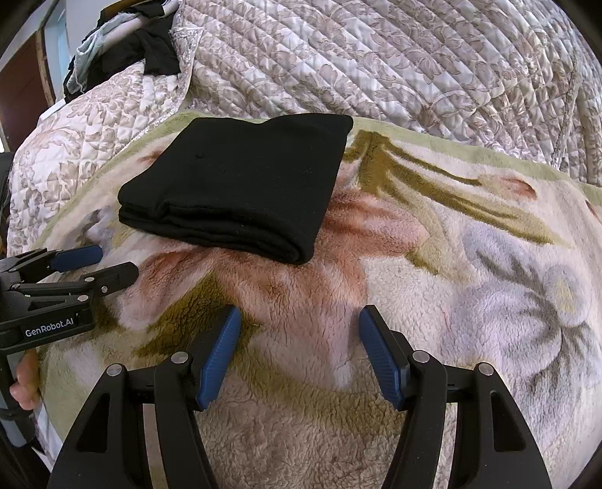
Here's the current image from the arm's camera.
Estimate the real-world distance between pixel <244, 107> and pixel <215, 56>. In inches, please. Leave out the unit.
5.3
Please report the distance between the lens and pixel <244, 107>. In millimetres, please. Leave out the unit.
400
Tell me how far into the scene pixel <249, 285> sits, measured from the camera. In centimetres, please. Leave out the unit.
12.9
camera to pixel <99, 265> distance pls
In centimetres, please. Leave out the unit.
15.9
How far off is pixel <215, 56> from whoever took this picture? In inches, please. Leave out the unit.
13.2
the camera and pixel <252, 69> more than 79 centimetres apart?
No
